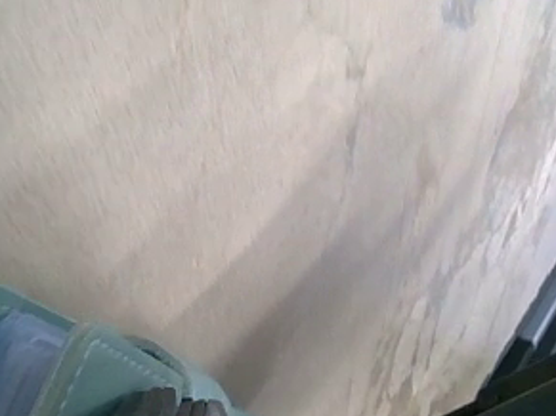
What is the true 3D distance from pixel (x=69, y=361) to pixel (x=457, y=83) (cm)? Leave out the unit.
=> 22.2
What's the distance between pixel (x=535, y=373) and pixel (x=394, y=83) (cm)? Leave out the unit.
=> 11.1
Work out how far pixel (x=469, y=39) is from the camera's viewpoint. Use cm. Leave out the unit.
=> 31.1
Calculate the distance from pixel (x=25, y=413) to pixel (x=362, y=222). Use cm. Leave out the unit.
=> 15.8
distance camera pixel (x=362, y=222)
Use cm. Leave out the unit.
=> 27.2
what depth is pixel (x=69, y=361) at
Use cm. Leave out the unit.
=> 12.7
Depth estimate for pixel (x=394, y=83), please. Use cm. Leave out the unit.
=> 26.6
Quick one: depth of pixel (x=457, y=83) (cm)? Leave out the unit.
=> 31.3
